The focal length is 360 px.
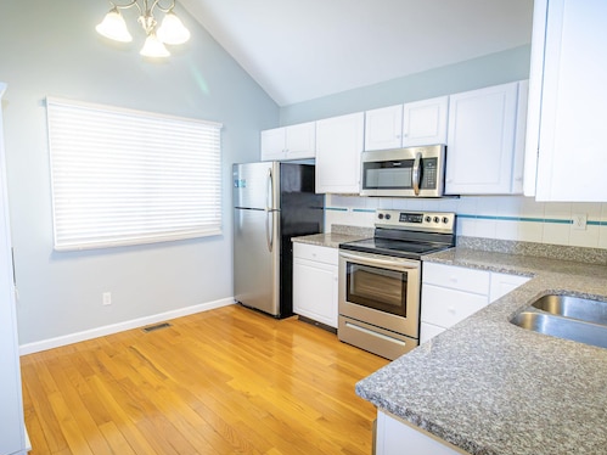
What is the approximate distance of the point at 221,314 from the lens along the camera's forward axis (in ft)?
12.9

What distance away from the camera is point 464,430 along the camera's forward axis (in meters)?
0.72

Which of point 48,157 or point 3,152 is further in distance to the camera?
point 48,157

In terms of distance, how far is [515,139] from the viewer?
2581 millimetres

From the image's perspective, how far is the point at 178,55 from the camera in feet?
11.7

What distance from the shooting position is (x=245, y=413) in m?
2.23

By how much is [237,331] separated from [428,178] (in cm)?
222

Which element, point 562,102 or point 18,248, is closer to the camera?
point 562,102

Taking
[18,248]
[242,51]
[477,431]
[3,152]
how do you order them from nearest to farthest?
[477,431] → [3,152] → [18,248] → [242,51]

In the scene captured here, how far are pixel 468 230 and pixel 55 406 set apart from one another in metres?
3.35

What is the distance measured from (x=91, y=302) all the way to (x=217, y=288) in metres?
1.35

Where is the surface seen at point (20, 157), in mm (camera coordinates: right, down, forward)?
(-2262, -557, 2682)

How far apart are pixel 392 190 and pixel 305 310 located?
4.92 ft

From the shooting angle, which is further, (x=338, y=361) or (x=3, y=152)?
(x=338, y=361)

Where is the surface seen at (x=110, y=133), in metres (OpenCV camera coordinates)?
(-1.76, -0.86, 3.13)

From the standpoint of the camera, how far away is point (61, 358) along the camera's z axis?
2.79 m

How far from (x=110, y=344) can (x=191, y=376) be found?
3.27 ft

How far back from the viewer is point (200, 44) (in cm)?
376

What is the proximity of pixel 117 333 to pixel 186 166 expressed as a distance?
5.95 feet

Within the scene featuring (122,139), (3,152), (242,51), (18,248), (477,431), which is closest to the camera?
(477,431)

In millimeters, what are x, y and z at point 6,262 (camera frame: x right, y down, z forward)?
(-1423, 166, 1599)

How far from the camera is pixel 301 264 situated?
3719mm

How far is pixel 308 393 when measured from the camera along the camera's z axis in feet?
8.11
